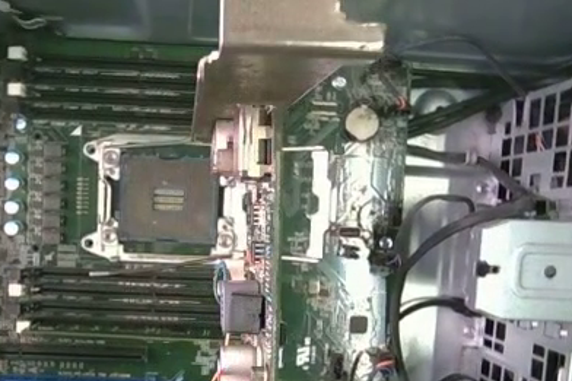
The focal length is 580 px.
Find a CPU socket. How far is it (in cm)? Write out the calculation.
Location: (162, 202)
Endpoints: (163, 136), (163, 262)
Size in the image = 262 − 136 = 126 px
Actual size ≈ 7.4 cm
Depth = focal length × actual size ÷ size in the image = 580 × 7.4 ÷ 126 = 34.1 cm
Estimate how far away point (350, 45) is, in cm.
8.4
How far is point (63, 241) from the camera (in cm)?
34.6
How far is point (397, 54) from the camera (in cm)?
33.4
